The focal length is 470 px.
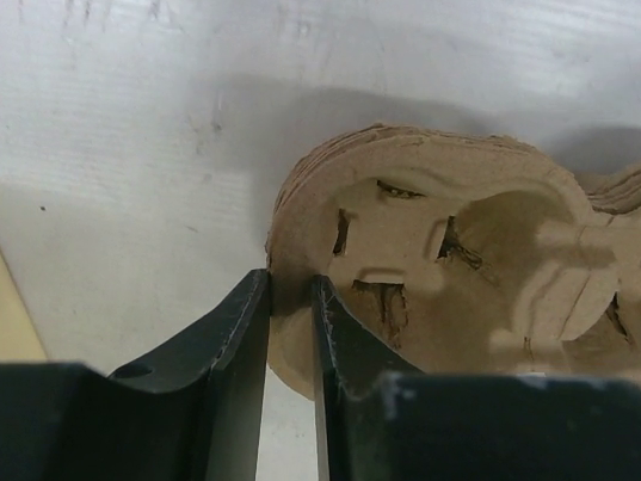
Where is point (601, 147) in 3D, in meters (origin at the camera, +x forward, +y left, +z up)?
(0.210, -0.125, 0.041)

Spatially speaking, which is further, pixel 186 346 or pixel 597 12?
pixel 597 12

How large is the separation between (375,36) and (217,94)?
6.2cm

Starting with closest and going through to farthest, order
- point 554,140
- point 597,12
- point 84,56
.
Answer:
point 84,56 < point 597,12 < point 554,140

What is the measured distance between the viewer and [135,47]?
0.523 feet

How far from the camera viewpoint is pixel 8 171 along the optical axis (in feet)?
0.568

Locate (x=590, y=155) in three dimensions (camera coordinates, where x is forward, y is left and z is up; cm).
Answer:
(21.1, -12.1, 3.8)

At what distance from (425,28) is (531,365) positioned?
4.97 inches

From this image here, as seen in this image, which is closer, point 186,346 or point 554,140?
point 186,346

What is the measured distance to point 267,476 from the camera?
0.290 m

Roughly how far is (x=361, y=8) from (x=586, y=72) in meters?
0.098

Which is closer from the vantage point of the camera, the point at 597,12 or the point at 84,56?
the point at 84,56

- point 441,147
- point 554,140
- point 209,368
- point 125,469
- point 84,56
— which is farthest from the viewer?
point 554,140

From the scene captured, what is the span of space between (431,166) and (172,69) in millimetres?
98

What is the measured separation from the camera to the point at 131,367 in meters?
0.074

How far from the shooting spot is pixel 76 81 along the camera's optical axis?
162 mm

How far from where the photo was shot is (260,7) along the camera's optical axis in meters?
0.160

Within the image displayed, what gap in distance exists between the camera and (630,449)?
0.031 metres

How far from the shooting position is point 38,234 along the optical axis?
0.616 ft

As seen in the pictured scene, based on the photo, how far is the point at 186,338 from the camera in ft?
0.297

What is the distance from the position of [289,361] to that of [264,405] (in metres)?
0.109

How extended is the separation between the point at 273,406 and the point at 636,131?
0.728 feet

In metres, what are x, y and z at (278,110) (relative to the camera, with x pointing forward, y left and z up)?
(0.179, 0.016, 0.050)
